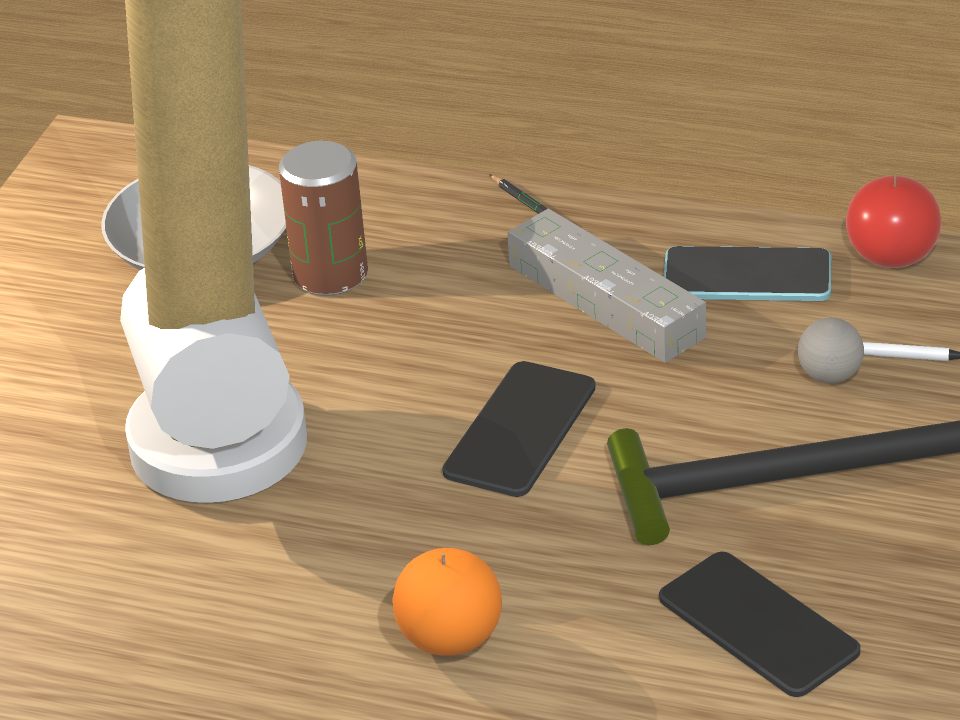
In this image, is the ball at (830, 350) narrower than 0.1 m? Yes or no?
yes
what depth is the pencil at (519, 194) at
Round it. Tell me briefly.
The z-distance from the camera to the pencil at (519, 194) is 2.5 m.
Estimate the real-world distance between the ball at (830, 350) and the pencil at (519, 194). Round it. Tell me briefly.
From the ball at (830, 350) to the pencil at (519, 194) it is 0.4 m.
